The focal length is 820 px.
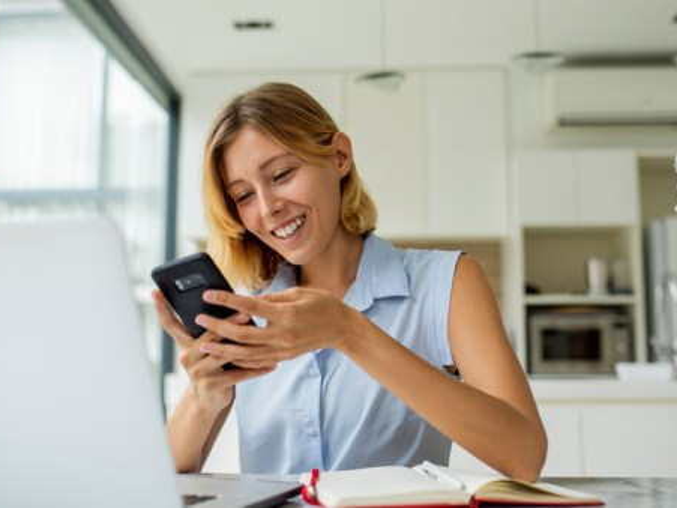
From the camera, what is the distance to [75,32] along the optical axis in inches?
151

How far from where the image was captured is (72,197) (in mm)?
3931

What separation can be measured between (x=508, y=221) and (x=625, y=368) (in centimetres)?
144

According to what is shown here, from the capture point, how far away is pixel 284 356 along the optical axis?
1008 millimetres

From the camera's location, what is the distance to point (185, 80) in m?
4.80

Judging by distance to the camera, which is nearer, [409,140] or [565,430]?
[565,430]

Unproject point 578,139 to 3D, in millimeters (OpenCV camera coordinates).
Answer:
(1391, -665, 4779)

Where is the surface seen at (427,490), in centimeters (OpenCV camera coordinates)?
(9, 24, 85)

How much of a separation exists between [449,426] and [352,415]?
1.04 feet

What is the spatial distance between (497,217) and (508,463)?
3.60 meters

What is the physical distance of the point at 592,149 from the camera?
4.64 m

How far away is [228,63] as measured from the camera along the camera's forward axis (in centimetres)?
467

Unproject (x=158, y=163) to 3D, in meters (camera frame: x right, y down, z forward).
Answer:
(-1.05, -0.53, 4.80)

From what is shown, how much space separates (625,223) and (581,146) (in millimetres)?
597

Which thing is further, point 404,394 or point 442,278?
point 442,278

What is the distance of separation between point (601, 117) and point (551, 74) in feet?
1.20

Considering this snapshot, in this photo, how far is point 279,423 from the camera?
1421 mm

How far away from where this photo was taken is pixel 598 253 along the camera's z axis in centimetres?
488

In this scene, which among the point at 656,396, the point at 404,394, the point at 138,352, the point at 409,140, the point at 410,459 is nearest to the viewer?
the point at 138,352

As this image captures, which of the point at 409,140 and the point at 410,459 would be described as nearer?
the point at 410,459

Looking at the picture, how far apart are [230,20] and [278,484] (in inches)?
137

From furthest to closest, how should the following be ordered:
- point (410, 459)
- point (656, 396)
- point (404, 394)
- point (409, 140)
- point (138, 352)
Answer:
point (409, 140)
point (656, 396)
point (410, 459)
point (404, 394)
point (138, 352)

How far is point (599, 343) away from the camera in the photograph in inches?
171
